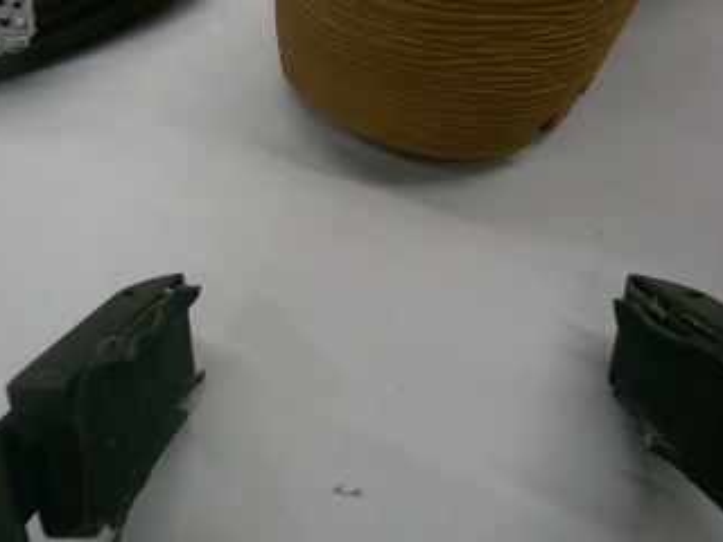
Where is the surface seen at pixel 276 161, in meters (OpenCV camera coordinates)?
(-0.023, -0.029, 0.131)

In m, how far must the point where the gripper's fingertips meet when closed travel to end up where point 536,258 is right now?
0.04

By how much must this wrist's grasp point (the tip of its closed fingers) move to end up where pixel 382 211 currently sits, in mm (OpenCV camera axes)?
(-3, -21, 10)

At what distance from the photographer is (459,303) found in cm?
11.0

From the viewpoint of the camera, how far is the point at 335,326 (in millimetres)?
107

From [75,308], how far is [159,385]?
0.05 meters

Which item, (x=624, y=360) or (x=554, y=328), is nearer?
(x=624, y=360)

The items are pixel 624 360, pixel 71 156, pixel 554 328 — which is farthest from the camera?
pixel 71 156

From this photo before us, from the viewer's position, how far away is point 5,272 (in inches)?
4.46

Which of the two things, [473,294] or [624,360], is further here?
[473,294]

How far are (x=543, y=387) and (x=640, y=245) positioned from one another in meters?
0.05

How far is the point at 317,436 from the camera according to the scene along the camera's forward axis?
95mm

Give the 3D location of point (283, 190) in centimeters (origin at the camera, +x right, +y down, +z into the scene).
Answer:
(-2.0, -2.1, 12.6)

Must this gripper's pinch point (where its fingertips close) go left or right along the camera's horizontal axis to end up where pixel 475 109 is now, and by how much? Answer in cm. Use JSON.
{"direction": "right", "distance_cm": 1.7}

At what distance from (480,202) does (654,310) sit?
0.06 metres

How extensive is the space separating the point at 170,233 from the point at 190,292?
0.04 meters

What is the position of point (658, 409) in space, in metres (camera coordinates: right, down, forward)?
(0.046, 0.022, 0.076)

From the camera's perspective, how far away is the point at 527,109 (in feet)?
0.37

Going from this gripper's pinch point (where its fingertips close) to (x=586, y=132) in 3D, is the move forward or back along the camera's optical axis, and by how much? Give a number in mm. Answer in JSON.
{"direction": "forward", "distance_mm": 24}

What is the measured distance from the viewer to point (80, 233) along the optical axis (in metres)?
0.12

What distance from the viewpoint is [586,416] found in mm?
97

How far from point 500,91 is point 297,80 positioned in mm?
53

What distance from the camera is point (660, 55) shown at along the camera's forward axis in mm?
154

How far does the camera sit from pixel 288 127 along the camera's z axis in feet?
0.45

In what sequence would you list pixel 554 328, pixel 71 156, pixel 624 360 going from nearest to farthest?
pixel 624 360 → pixel 554 328 → pixel 71 156

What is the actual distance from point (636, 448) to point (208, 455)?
8.2 centimetres

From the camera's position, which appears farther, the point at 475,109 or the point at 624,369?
the point at 475,109
